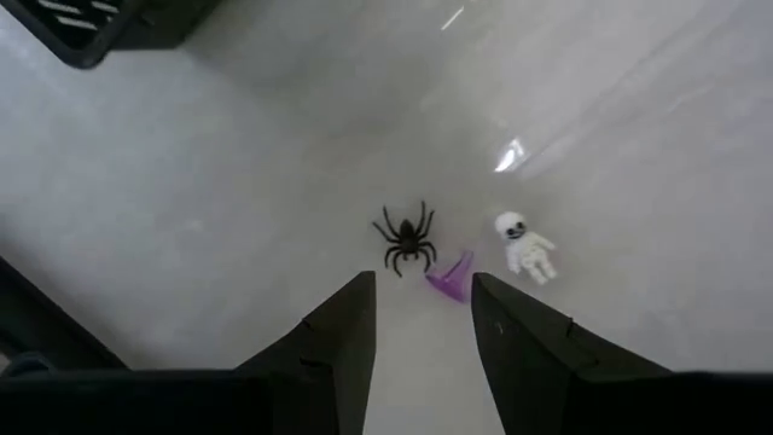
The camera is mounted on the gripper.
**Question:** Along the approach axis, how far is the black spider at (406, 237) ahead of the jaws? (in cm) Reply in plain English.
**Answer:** Looking down the gripper's axis, the fingertips are behind the black spider at (406, 237) by 6.8 cm.

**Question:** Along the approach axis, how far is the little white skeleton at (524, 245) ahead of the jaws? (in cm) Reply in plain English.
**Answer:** Looking down the gripper's axis, the fingertips are behind the little white skeleton at (524, 245) by 5.9 cm.

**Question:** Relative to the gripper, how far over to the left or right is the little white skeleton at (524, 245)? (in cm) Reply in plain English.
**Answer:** The horizontal offset in the image from the tool tip to the little white skeleton at (524, 245) is 4.8 cm right.

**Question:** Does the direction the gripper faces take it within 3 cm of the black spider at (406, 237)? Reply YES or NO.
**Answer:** YES

